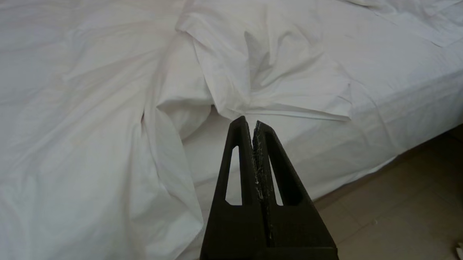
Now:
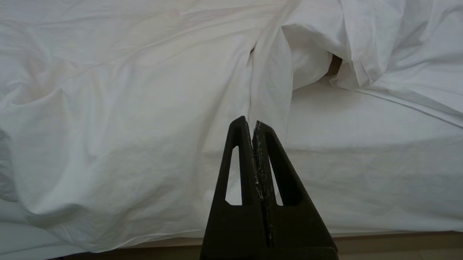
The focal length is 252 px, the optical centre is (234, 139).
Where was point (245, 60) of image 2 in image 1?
[139, 131]
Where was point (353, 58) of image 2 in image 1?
[219, 109]
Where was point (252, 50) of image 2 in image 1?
[142, 118]
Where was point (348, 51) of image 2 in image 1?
[214, 103]
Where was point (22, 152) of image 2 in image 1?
out of view
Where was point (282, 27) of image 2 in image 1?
[157, 107]
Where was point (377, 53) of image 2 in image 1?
[239, 91]
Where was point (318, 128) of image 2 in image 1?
[216, 161]
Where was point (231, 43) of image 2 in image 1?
[122, 117]
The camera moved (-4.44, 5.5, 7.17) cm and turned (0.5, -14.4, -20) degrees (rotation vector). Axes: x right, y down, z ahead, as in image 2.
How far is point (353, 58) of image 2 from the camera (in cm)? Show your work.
In image 1: (219, 109)
Lens distortion: small
Corrected for the turn = (219, 109) rotated by (-0.5, 14.4, 20) degrees = (293, 118)
Shift in x = 293 - 353 = -60 px
Pixels from centre = 293 - 234 = 59 px
Depth = (focal length × move right - pixels from centre × move ahead) / shift = (252 × (-4.44) - 59 × 7.17) / (-60) = (-1118.88 - 423.03) / (-60) = -1541.91 / (-60) = 25.7 cm
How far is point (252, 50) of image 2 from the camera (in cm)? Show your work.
In image 1: (142, 118)
Lens distortion: small
Corrected for the turn = (142, 118) rotated by (-0.5, 14.4, 20) degrees = (219, 103)
Shift in y = 103 - 50 = 53 px
Pixels from centre = 103 - 139 = -36 px
Depth = (focal length × move down - pixels from centre × move ahead) / shift = (252 × 5.5 - (-36) × 7.17) / 53 = (1386 - (-258.12)) / 53 = 1644.12 / 53 = 31.0 cm
